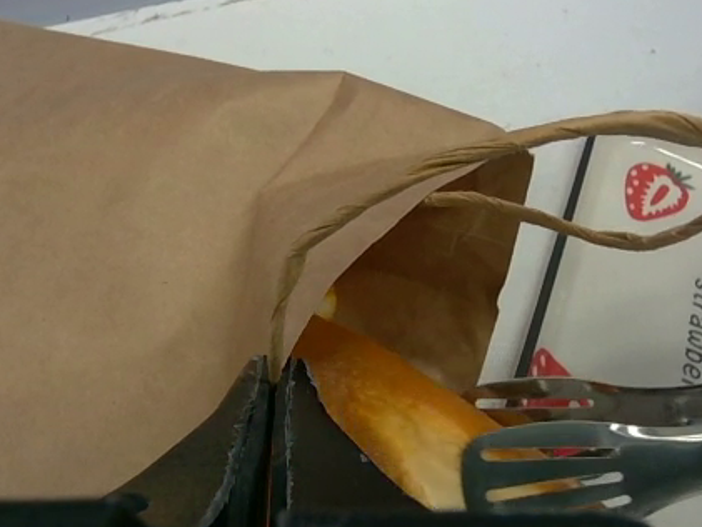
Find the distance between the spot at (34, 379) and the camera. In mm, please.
Approximately 236 millimetres.

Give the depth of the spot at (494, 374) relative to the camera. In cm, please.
Approximately 38.8 centimetres.

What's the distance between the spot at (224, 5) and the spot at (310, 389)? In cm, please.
Approximately 48.8 centimetres.

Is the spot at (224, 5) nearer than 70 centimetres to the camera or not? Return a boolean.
True

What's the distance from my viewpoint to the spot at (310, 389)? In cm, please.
Approximately 12.2 centimetres.

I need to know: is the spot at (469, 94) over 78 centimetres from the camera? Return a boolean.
False

